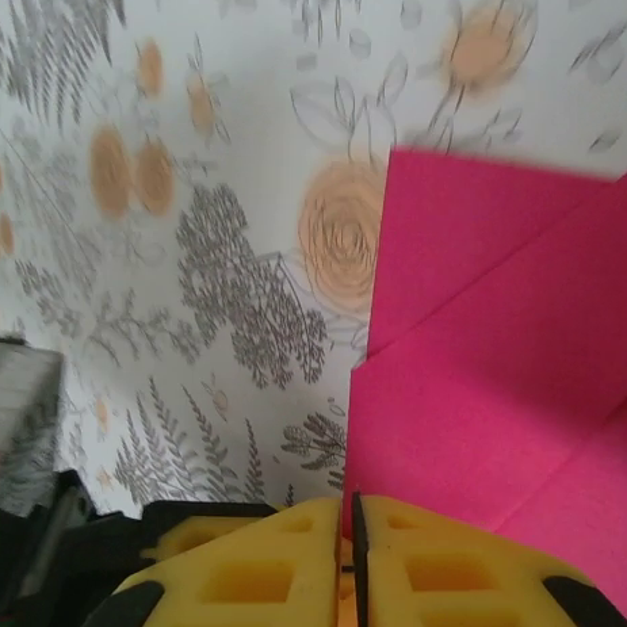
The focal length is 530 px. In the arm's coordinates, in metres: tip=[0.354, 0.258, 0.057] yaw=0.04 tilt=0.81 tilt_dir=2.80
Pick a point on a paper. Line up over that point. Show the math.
Paper: pixel (485, 402)
Where the gripper would land: (474, 448)
Error right in the image ≈ 0.003 m
Error up in the image ≈ 0.011 m
Image right, in the arm's axes = (cos(yaw), sin(yaw)) = (cos(0.04), sin(0.04)) = (0.999, 0.040)
Image up, in the arm's axes = (-sin(yaw), cos(yaw)) = (-0.040, 0.999)
Move = error right · image right + error up · image up = 0.003 · (0.999, 0.040) + 0.011 · (-0.040, 0.999) = (0.003, 0.011) m
Goal = tip + move = (0.354, 0.258) + (0.003, 0.011) = (0.357, 0.269) m
Length of the move = √(0.003² + 0.011²) = 0.011 m
Already lined up (within 0.02 m)? 0.011 < 0.02, so yes
